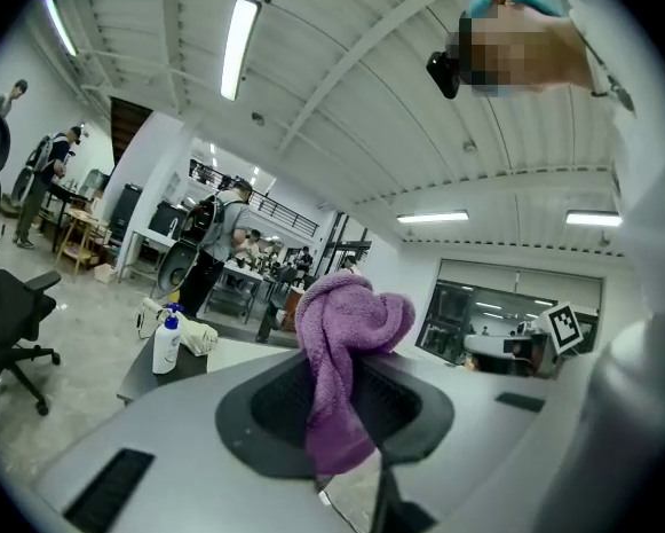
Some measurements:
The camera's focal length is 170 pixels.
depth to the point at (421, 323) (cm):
367.0
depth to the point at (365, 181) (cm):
270.2
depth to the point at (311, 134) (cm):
200.2
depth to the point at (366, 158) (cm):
216.6
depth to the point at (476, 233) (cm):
270.9
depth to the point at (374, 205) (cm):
331.3
